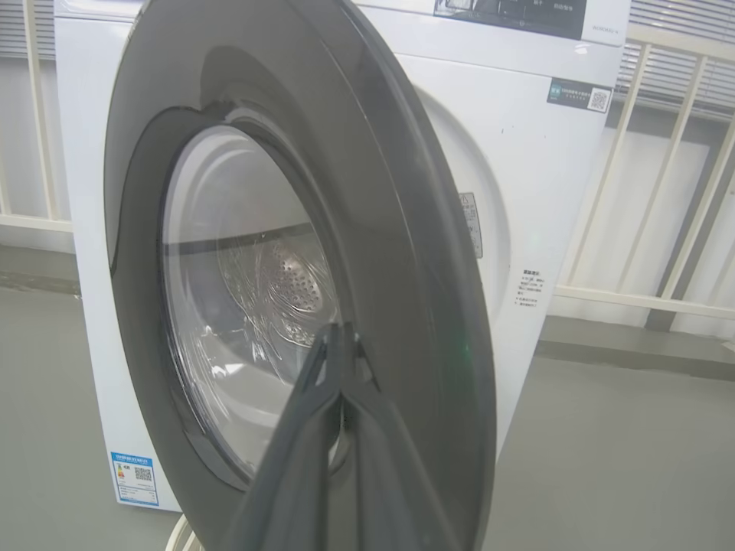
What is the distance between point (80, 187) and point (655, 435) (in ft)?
4.294

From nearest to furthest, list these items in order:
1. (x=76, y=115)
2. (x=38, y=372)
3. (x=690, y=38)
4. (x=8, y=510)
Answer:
(x=76, y=115), (x=8, y=510), (x=38, y=372), (x=690, y=38)

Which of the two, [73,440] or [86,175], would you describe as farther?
[73,440]

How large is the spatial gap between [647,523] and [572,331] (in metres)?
0.759

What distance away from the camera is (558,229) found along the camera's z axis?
0.440m

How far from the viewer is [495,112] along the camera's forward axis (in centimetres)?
40.5

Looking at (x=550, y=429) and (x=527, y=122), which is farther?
(x=550, y=429)

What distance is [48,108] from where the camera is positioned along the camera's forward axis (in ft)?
3.422

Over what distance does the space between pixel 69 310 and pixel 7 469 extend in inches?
25.48

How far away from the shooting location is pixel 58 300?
118.7cm

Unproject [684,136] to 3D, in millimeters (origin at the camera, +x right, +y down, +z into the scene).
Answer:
(1019, -447, 1214)

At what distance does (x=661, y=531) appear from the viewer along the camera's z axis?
0.709m

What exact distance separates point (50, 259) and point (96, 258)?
119.1 centimetres

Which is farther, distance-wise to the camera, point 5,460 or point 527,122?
point 5,460

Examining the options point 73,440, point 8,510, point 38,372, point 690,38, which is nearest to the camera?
point 8,510

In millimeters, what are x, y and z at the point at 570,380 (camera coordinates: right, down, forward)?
(628, 326, 1199)

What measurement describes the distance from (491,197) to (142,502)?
675 millimetres

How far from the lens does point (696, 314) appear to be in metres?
1.455

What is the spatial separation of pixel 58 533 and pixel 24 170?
1113 mm

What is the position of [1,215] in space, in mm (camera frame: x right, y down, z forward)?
(-1189, -195, 1146)

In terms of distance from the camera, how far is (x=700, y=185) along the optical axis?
1.266m

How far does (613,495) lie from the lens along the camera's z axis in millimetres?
779

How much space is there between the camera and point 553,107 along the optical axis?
1.322 ft
